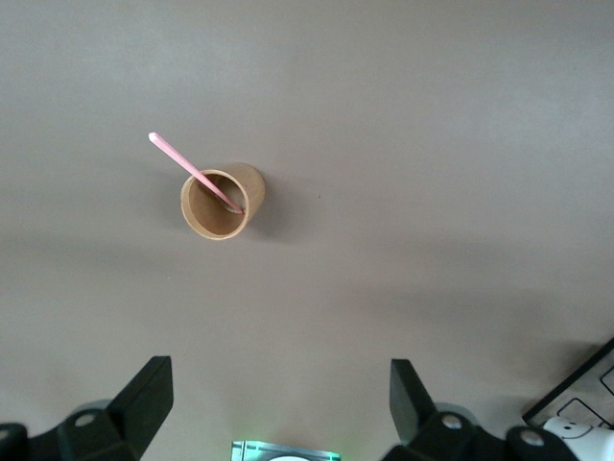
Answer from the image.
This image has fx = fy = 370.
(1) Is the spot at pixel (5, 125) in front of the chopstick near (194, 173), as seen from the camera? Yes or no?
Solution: no
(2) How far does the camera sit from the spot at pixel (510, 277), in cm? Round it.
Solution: 57
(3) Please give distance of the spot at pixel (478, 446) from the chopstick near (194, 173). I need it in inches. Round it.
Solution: 14
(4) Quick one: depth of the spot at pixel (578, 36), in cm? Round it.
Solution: 48
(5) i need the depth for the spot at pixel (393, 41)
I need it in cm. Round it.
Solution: 49
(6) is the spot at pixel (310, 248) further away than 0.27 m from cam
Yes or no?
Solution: yes
